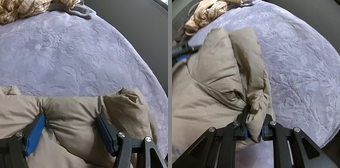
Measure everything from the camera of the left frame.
**Please tell me the depth of the point at (x=59, y=34) as seen from the camera. Tell me briefly.**
The depth of the point at (x=59, y=34) is 28 cm.

**From the camera's viewpoint, is the jacket @ (x=69, y=113) closer in than the lavender embossed blanket @ (x=69, y=48)? Write 1 for yes and 0 for no.**
1

**Compare the depth of the point at (x=135, y=123) and the point at (x=68, y=48); which is closer to the camera? Answer in a sentence.**
Of the point at (x=135, y=123) and the point at (x=68, y=48), nearest the camera position is the point at (x=135, y=123).

**What is the true 3D distance from the jacket @ (x=69, y=113) to the lavender embossed blanket @ (x=69, y=48)? Answer in a sentence.**
The direct distance between the jacket @ (x=69, y=113) and the lavender embossed blanket @ (x=69, y=48) works out to 20 cm.

